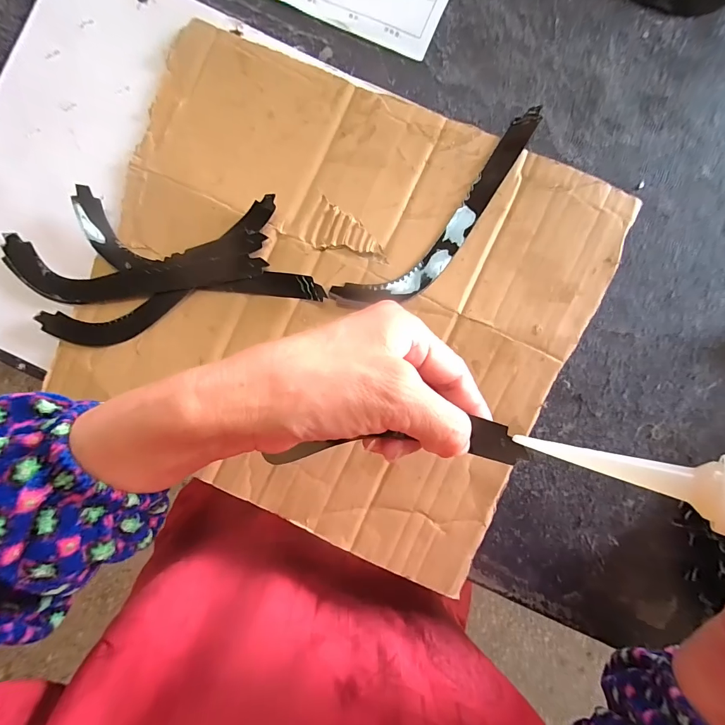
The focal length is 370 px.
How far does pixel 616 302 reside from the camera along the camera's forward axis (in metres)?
0.282

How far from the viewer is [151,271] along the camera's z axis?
28.3 cm

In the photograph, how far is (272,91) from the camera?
0.933 feet

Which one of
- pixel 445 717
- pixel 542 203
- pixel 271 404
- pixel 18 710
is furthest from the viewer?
pixel 542 203

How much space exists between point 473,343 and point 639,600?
0.785 ft

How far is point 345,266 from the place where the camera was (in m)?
0.280

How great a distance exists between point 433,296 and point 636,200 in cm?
16.8

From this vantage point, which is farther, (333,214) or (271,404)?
(333,214)

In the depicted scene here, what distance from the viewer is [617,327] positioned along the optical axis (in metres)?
0.283

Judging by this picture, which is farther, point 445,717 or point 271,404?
point 445,717

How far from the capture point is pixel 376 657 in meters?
0.254

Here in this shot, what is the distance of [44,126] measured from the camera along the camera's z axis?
0.291 metres

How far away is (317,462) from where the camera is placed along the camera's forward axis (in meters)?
0.281

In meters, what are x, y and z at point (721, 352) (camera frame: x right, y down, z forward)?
(0.274, -0.008, 0.280)

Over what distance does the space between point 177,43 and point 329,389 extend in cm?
33.2

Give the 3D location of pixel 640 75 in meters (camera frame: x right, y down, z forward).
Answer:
(0.218, -0.225, 0.289)

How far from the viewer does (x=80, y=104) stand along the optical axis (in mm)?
290

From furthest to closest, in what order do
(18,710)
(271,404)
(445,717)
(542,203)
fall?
(542,203) > (445,717) > (18,710) > (271,404)

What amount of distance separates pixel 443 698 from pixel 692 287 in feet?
1.110

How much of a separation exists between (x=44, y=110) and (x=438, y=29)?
0.319 m

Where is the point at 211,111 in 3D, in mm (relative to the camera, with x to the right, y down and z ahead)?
(-117, -195, 285)

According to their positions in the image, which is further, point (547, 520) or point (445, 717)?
point (547, 520)

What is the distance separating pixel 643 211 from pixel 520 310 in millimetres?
125
